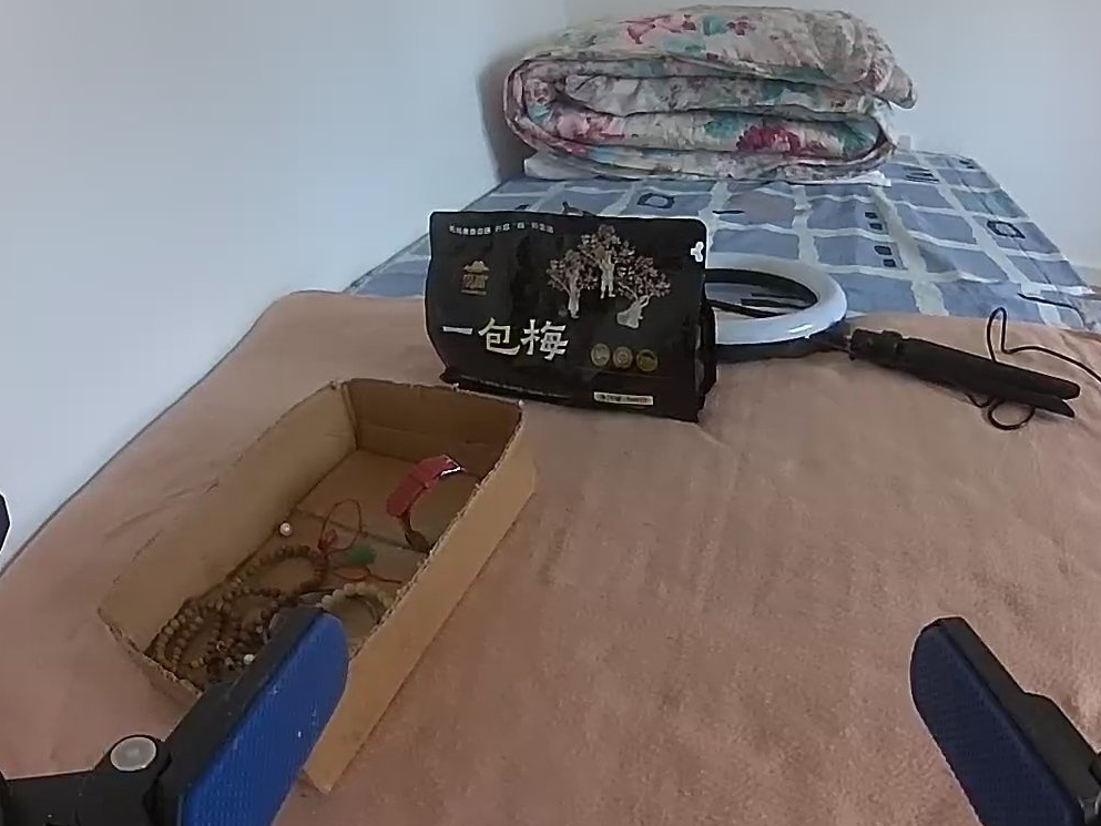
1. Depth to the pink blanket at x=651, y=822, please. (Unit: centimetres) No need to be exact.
approx. 26 centimetres
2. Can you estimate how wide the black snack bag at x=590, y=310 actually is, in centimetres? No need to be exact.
approx. 15 centimetres
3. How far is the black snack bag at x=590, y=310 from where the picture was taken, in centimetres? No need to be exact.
approx. 52 centimetres
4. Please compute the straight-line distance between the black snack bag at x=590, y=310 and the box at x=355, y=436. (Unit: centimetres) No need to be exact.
approx. 21 centimetres
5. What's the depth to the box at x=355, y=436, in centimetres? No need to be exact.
approx. 50 centimetres
